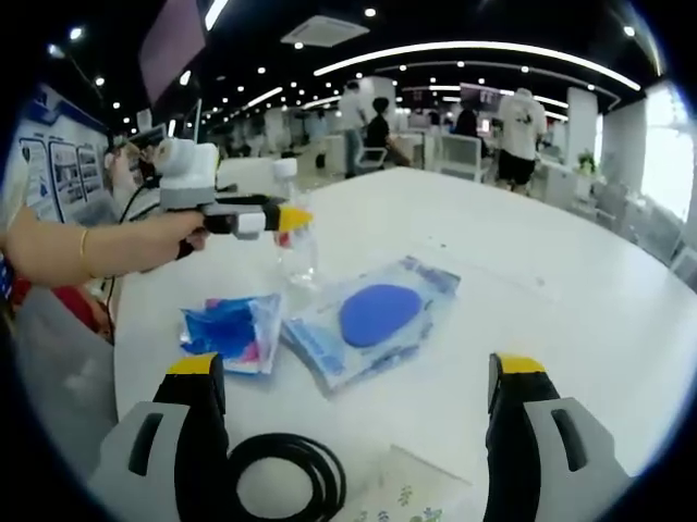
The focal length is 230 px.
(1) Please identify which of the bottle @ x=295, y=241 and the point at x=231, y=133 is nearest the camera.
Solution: the bottle @ x=295, y=241
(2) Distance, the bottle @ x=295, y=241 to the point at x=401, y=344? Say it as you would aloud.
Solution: eighteen centimetres
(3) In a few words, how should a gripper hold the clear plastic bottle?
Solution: Gently, upright, without squeezing hard
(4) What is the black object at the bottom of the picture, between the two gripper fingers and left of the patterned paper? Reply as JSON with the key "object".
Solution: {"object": "coiled black cable"}
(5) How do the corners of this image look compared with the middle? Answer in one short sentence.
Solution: The corners are dark, while the middle is brightly lit.
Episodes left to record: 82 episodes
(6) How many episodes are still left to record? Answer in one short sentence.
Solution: There are 82 episodes left to record.
